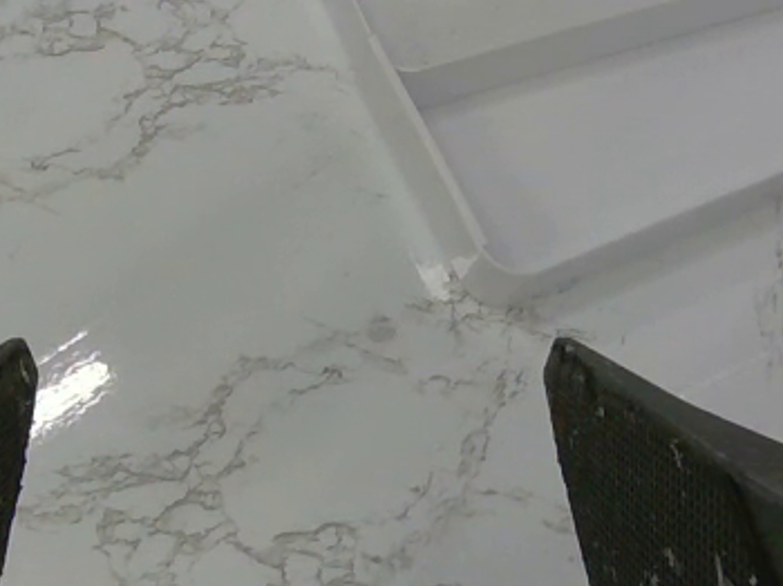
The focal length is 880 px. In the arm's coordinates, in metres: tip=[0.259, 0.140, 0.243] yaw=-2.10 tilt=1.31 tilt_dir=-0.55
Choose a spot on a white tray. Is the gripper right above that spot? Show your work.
White tray: at (661, 130)
Where the gripper would land: (260, 536)
Error right in the picture ≈ 0.201 m
Error up in the picture ≈ 0.194 m
Picture right, in the arm's axes = (cos(yaw), sin(yaw)) = (cos(-2.10), sin(-2.10)) = (-0.505, -0.863)
Picture up, in the arm's axes = (-sin(yaw), cos(yaw)) = (0.863, -0.505)
Move = error right × picture right + error up × picture up = 0.201 × (-0.505, -0.863) + 0.194 × (0.863, -0.505) = (0.066, -0.271) m
Goal = tip + move = (0.259, 0.140) + (0.066, -0.271) = (0.325, -0.131) m
Length of the move = √(0.066² + (-0.271)²) = 0.279 m
Lined up (within 0.02 m)? 0.279 ≥ 0.02, so no
